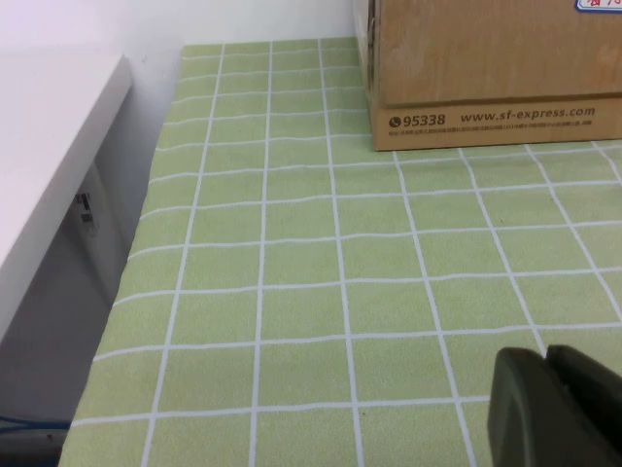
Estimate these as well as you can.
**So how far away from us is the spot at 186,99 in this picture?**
0.530 meters

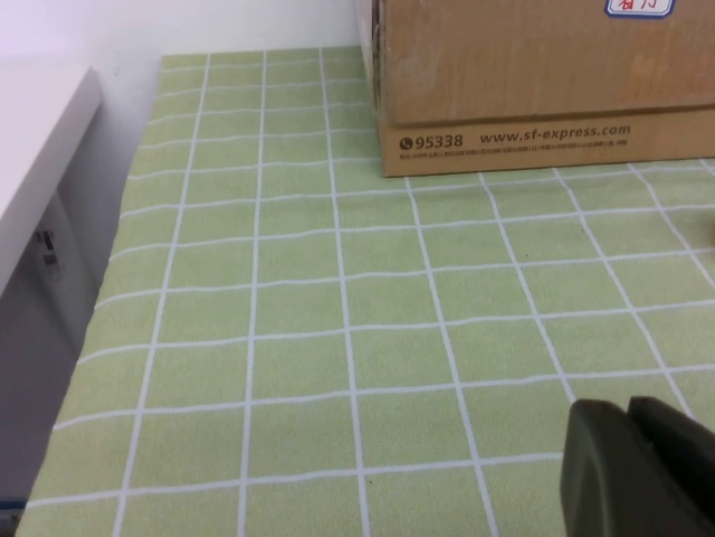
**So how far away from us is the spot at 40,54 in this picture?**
0.602 meters

